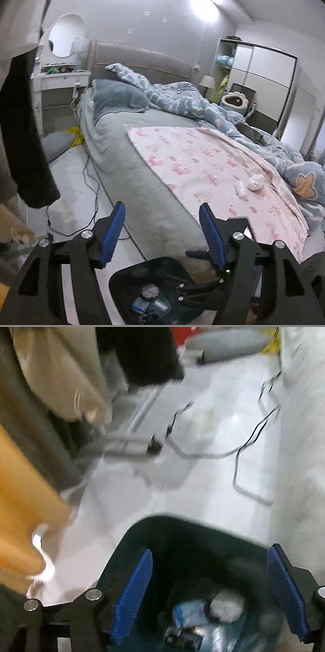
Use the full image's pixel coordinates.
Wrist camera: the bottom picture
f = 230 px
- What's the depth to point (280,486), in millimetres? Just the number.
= 404
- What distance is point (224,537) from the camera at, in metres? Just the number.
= 0.268
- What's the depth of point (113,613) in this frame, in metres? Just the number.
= 0.070
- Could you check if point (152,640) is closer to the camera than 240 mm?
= no
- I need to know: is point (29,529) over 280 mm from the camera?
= yes
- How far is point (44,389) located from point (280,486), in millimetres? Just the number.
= 546
